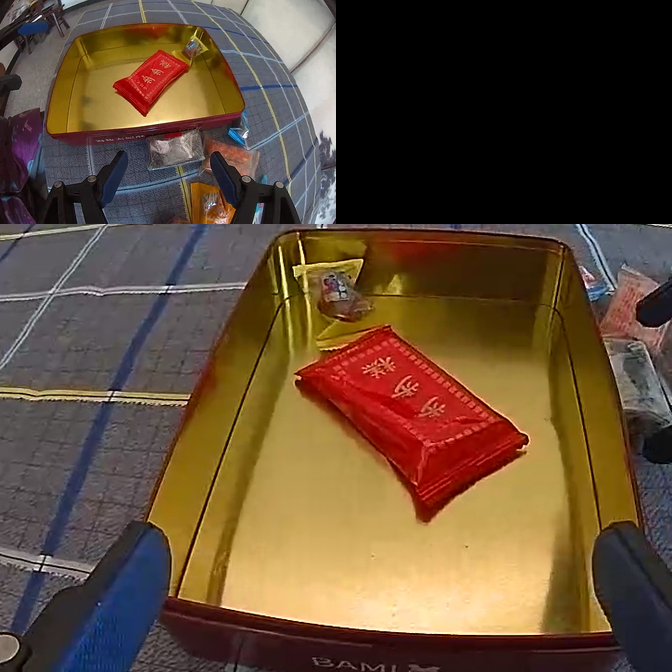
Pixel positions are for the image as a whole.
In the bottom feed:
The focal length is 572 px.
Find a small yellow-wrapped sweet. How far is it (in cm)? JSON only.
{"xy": [338, 292], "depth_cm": 31.7}
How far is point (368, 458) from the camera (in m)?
0.27
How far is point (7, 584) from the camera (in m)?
0.21
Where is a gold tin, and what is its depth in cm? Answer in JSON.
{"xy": [202, 390], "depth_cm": 23.8}
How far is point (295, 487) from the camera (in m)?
0.26
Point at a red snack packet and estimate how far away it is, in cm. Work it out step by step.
Pixel: (413, 416)
Edges: (372, 447), (450, 374)
Apparent span = √((450 - 372)² + (447 - 374)²) = 107 px
Actual span ≈ 5.4 cm
Distance = focal length × actual span / apparent span = 572 × 5.4 / 107 = 28.9 cm
